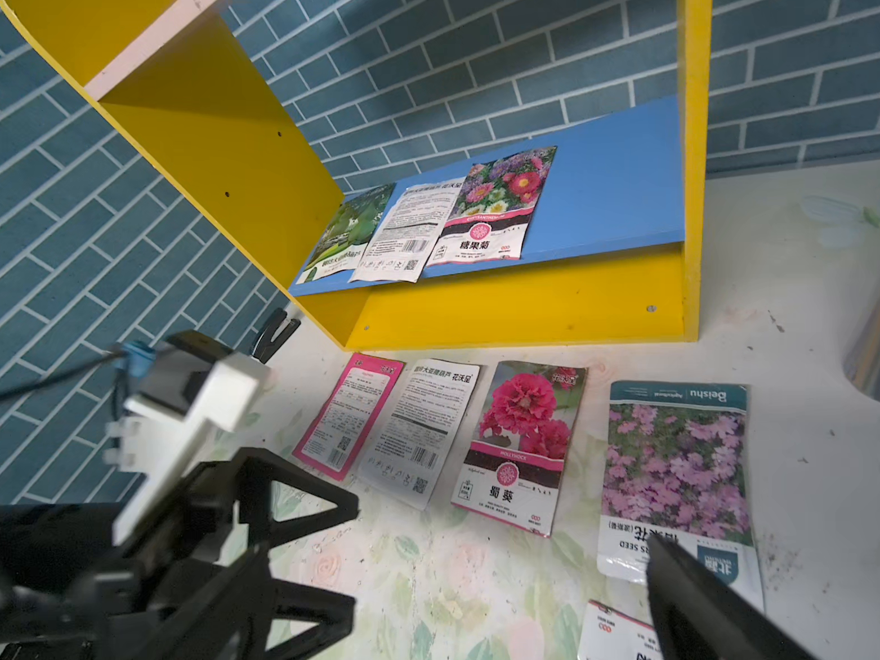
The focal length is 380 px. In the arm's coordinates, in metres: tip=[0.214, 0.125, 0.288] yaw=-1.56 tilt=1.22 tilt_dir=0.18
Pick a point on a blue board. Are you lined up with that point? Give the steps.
Blue board: pixel (611, 204)
Going straight down, the gripper lands at: (610, 652)
Error right in the picture ~ 0.097 m
Error up in the picture ~ 0.295 m
Picture right, in the arm's axes = (cos(yaw), sin(yaw)) = (cos(-1.56), sin(-1.56)) = (0.011, -1.000)
Picture up, in the arm's axes = (-sin(yaw), cos(yaw)) = (1.000, 0.011)
Move = error right * picture right + error up * picture up = 0.097 * (0.011, -1.000) + 0.295 * (1.000, 0.011) = (0.296, -0.094) m
Goal = tip + move = (0.214, 0.125) + (0.296, -0.094) = (0.510, 0.031) m
Length of the move = sqrt(0.296**2 + (-0.094)**2) = 0.311 m
Lined up (within 0.02 m)? 0.311 >= 0.02, so no
